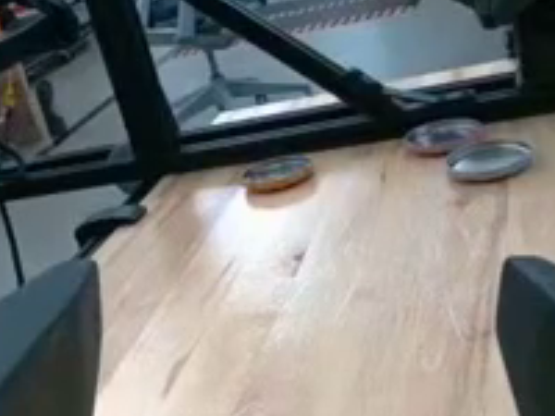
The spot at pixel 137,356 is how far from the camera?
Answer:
It's 53.7 centimetres away.
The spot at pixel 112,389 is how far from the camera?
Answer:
It's 50.9 centimetres away.
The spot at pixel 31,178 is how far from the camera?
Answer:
It's 89.5 centimetres away.
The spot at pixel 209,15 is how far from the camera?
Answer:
It's 77.5 centimetres away.
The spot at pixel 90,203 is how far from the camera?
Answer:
It's 89.8 centimetres away.
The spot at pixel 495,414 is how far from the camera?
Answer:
It's 41.0 centimetres away.
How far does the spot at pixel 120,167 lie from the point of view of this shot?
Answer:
I'd say 85.6 centimetres.
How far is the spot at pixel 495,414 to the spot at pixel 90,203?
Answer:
57.2 centimetres or so.
